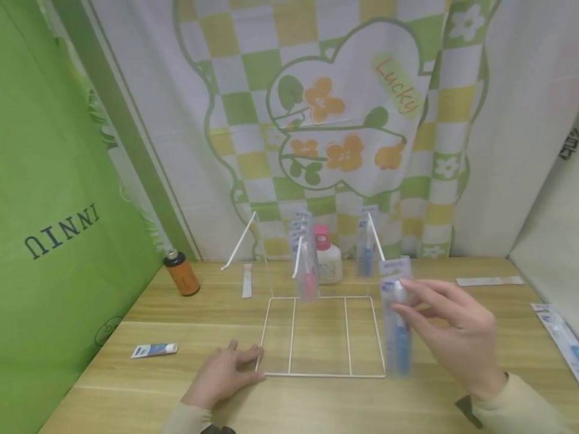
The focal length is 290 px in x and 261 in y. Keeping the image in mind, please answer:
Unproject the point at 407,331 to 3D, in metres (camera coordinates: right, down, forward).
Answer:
(0.167, 0.179, 0.410)

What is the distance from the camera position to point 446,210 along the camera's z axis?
0.71 meters

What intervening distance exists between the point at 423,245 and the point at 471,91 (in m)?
0.43

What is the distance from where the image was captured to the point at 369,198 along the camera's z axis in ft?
2.29

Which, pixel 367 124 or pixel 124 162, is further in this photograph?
pixel 124 162

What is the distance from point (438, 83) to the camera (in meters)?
0.54

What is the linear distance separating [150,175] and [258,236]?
1.105 ft

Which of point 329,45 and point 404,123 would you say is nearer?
point 329,45

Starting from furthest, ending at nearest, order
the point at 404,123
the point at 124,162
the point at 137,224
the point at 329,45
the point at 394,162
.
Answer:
the point at 137,224
the point at 124,162
the point at 394,162
the point at 404,123
the point at 329,45

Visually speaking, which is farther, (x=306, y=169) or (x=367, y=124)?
(x=306, y=169)

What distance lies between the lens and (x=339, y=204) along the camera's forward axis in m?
0.74

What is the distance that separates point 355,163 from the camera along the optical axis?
649mm

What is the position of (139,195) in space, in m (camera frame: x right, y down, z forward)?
(-0.420, -0.066, 0.821)

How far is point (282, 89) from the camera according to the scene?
0.57 m

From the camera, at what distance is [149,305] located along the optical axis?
810 mm

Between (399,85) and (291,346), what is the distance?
0.62 m

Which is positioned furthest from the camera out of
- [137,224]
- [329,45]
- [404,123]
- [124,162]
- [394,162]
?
[137,224]

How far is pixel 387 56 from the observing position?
0.52 m

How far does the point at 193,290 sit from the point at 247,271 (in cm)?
15.8

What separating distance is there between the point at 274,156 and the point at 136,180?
0.40m

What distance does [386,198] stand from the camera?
0.69 metres

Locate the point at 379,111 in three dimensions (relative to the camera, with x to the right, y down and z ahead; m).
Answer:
(0.181, -0.234, 0.580)

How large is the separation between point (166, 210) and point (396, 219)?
0.64 m
